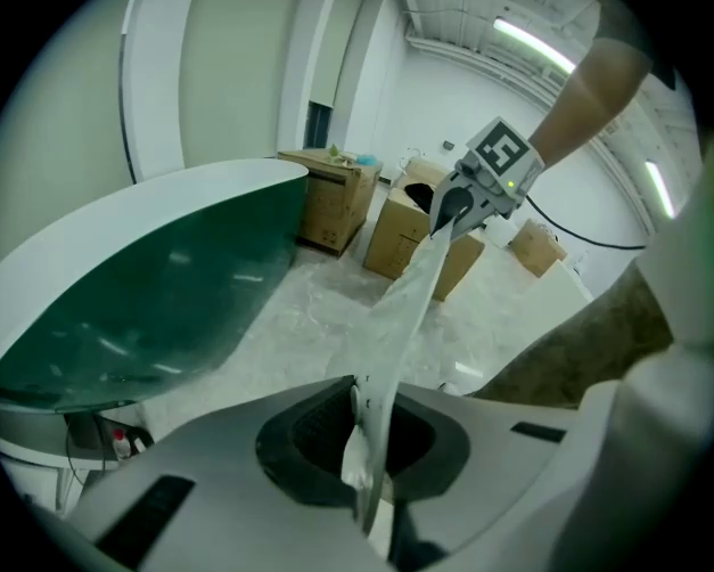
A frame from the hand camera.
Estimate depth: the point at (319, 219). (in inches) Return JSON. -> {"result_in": 40}
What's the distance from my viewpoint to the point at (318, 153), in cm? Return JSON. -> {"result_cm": 95}
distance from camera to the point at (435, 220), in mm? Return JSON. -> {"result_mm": 265}
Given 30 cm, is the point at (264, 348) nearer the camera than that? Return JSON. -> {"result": false}
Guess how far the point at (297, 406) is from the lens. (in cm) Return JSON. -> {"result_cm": 7}
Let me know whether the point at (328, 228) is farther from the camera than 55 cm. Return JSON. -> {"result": true}
